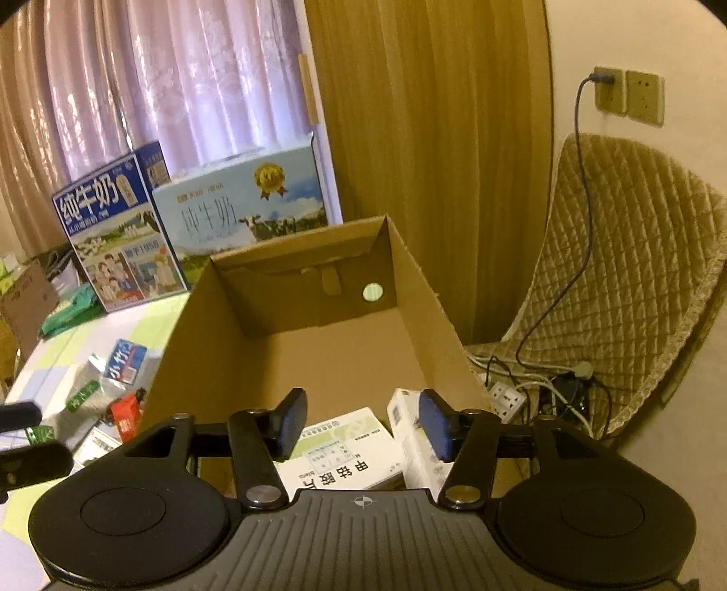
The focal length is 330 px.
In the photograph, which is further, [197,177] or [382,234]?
[197,177]

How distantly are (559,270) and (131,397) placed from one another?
0.773 metres

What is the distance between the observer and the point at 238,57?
101.1 cm

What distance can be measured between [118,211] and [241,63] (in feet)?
3.327

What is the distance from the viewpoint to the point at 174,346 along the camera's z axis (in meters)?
0.253

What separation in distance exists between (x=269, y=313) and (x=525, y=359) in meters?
0.599

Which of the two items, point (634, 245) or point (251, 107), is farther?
point (251, 107)

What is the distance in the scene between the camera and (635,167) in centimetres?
36.9

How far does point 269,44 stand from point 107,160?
0.884 metres

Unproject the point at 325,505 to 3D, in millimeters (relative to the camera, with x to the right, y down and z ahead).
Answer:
(-6, 33, 53)

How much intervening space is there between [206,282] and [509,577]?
1.199 ft

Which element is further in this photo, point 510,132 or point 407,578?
point 510,132

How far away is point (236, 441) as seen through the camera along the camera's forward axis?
0.079 m

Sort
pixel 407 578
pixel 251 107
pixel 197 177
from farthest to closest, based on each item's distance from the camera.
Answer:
1. pixel 251 107
2. pixel 197 177
3. pixel 407 578

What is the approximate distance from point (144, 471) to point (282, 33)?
1.469 metres

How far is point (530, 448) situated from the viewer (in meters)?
0.080

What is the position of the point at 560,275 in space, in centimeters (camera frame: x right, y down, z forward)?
(41.6, -8.2, 62.7)

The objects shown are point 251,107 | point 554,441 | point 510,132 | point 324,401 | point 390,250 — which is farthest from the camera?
point 251,107

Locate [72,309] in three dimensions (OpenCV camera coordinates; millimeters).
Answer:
(-617, -10, 531)

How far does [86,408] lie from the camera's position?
331 mm

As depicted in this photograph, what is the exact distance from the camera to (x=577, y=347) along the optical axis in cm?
59.1

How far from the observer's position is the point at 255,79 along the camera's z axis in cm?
107.6

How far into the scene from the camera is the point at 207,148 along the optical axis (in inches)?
48.48
